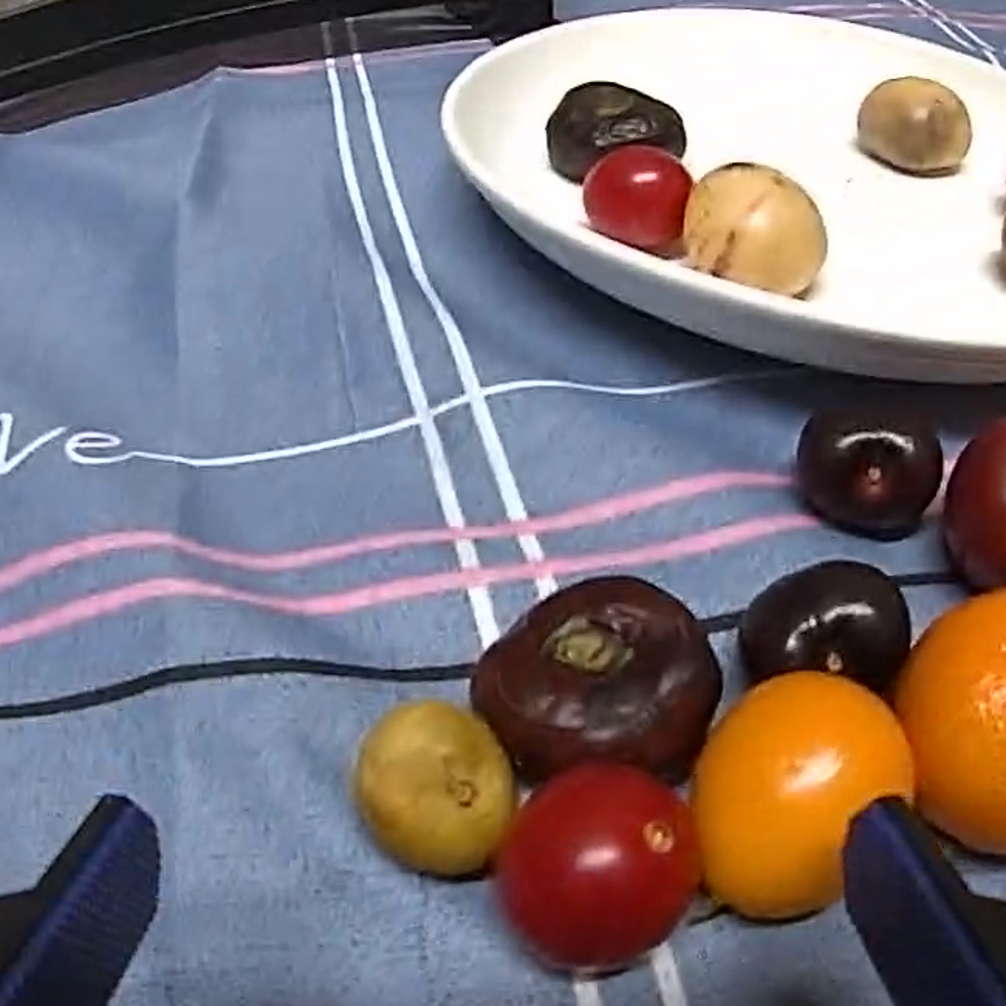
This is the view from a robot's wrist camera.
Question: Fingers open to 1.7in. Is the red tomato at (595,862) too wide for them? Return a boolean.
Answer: False

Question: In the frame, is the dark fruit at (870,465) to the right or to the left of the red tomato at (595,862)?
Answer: Right

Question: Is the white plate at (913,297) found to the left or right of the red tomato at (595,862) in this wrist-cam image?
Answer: Right

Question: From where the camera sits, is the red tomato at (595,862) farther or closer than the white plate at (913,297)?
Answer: Closer

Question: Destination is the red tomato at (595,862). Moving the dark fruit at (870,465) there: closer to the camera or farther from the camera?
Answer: Closer

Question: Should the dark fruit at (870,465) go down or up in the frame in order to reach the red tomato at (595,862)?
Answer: Down

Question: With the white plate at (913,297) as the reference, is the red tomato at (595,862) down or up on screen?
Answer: Down

